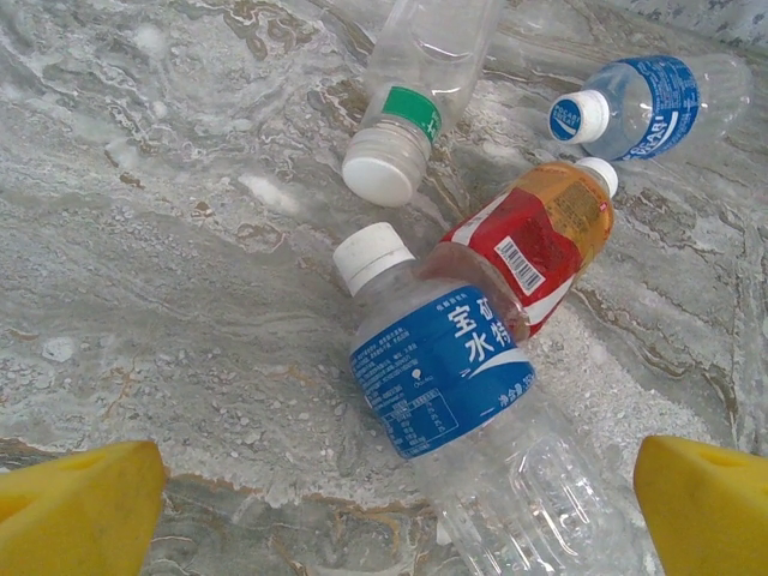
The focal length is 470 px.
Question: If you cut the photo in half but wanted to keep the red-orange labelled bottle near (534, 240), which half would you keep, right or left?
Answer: right

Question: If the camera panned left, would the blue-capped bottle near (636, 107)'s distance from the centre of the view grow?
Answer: yes

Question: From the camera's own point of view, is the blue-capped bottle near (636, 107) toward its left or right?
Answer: right

